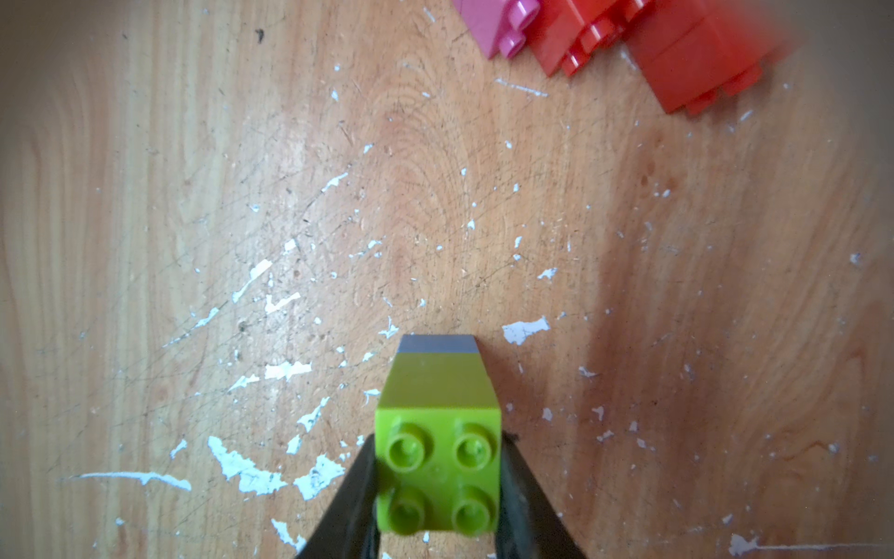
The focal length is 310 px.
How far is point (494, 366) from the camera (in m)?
0.138
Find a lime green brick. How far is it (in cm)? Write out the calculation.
Pixel: (439, 408)
Endpoints: (375, 437), (500, 437)
Size in the image = 500 − 375 = 125 px
Physical size ≈ 3.1 cm
Distance = focal length × physical size ÷ size in the image = 310 × 3.1 ÷ 125 = 7.7 cm
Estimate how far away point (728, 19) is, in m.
0.094
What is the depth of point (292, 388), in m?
0.139
